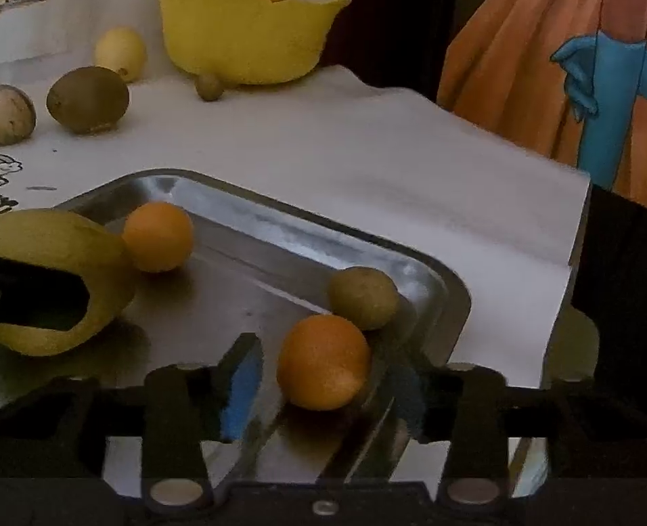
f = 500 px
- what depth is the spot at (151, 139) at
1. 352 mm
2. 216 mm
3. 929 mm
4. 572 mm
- 1
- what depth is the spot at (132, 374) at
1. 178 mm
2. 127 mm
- 1
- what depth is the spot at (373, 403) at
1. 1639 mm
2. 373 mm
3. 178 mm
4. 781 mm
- 3
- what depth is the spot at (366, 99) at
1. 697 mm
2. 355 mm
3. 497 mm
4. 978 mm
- 3
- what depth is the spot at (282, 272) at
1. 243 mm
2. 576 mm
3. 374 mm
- 1
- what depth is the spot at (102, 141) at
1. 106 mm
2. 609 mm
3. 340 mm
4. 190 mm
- 3
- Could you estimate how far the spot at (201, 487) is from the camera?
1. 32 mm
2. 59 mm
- 2
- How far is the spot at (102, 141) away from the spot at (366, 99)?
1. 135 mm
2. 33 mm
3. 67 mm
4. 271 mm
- 4
